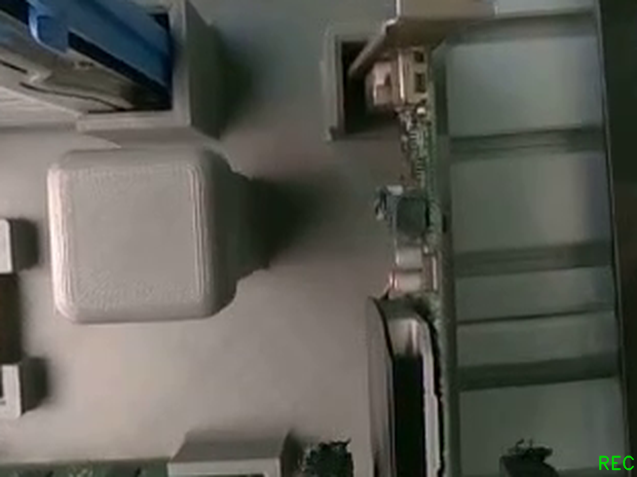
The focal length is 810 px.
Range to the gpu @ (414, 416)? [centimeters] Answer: The depth is 19.8 centimetres.
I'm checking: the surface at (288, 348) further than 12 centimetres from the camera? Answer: yes
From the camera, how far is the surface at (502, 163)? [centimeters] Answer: I'd say 27.4 centimetres.
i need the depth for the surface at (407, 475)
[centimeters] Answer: I'd say 20.0 centimetres.
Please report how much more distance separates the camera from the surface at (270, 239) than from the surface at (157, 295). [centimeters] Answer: 14.0 centimetres, approximately.
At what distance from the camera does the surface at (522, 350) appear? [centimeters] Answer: Close to 27.7 centimetres.
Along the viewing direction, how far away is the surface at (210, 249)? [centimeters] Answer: That's 13.6 centimetres.
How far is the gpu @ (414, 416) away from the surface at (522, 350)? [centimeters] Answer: Roughly 9.2 centimetres.
